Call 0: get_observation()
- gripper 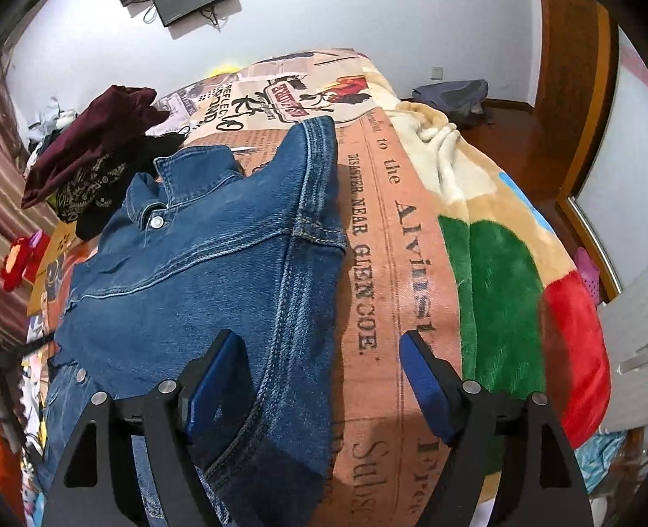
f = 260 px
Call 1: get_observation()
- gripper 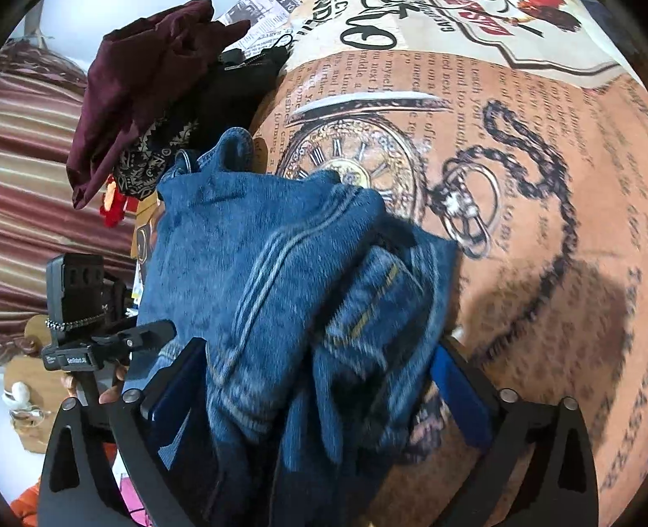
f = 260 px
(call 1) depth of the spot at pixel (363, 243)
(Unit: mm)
approximately 91 millimetres
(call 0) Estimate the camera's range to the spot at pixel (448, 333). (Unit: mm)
approximately 108 millimetres
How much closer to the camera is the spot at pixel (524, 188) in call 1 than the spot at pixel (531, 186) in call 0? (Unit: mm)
792 millimetres
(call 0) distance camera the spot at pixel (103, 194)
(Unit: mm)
approximately 323 millimetres
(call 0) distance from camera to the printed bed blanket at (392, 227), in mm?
approximately 148 millimetres
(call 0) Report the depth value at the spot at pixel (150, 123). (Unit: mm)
approximately 320 millimetres
